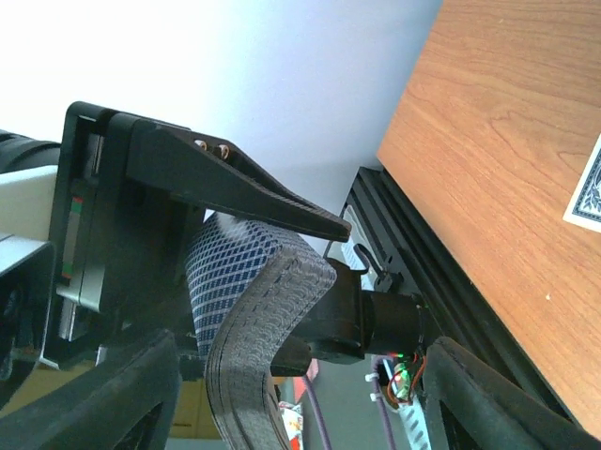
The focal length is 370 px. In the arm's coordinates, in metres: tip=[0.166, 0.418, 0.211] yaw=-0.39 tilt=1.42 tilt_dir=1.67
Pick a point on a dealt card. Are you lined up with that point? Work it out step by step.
Dealt card: at (583, 213)
Where the gripper would land, going straight down: (304, 354)
Gap right in the picture ≈ -0.021 m (measured parallel to the ground, though from here the point appears right of the landing spot)
Gap up in the picture ≈ 0.104 m
Picture right, in the arm's axes = (cos(yaw), sin(yaw)) = (cos(-0.39), sin(-0.39)) = (0.925, -0.380)
Picture up, in the arm's axes = (-sin(yaw), cos(yaw)) = (0.380, 0.925)
Move = gap right × picture right + gap up × picture up = -0.021 × (0.925, -0.380) + 0.104 × (0.380, 0.925) = (0.020, 0.104) m
Goal = tip + move = (0.166, 0.418) + (0.020, 0.104) = (0.186, 0.522) m
Distance to move = √(0.020² + 0.104²) = 0.106 m
Lined up (within 0.02 m)? 0.106 ≥ 0.02, so no
